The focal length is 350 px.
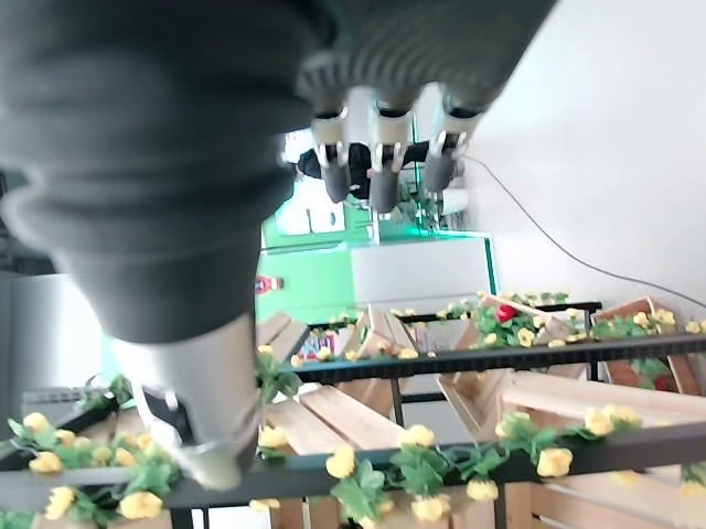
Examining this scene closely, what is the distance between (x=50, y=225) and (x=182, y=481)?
0.368 metres

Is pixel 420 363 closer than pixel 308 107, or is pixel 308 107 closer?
pixel 308 107

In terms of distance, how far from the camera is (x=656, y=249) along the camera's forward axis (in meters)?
1.108

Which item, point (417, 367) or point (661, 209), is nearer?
point (417, 367)

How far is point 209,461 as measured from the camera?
82mm

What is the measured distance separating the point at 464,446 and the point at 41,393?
33.25 inches

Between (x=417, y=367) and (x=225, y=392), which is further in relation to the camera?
(x=417, y=367)

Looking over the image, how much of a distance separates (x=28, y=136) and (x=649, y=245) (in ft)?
5.011

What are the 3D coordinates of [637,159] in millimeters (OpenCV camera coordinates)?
(1009, -405, 1166)

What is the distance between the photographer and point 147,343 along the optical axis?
2.61 inches

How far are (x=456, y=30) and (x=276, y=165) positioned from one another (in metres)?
0.045

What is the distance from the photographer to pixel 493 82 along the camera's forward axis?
87mm

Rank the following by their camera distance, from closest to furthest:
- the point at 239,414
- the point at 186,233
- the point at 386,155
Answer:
the point at 186,233 < the point at 239,414 < the point at 386,155

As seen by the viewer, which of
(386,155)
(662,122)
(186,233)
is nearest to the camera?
(186,233)

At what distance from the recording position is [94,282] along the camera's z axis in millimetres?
60

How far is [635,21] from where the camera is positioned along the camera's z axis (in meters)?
1.107

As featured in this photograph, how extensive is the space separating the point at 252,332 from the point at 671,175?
4.718ft

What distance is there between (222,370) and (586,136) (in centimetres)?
181.7

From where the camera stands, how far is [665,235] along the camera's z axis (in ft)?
3.512

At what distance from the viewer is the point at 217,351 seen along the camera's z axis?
0.071m

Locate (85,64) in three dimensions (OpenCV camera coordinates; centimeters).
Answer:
(-3.1, -2.7, 4.3)

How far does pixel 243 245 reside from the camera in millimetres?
64

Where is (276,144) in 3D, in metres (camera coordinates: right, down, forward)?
(-0.011, -0.024, 0.061)
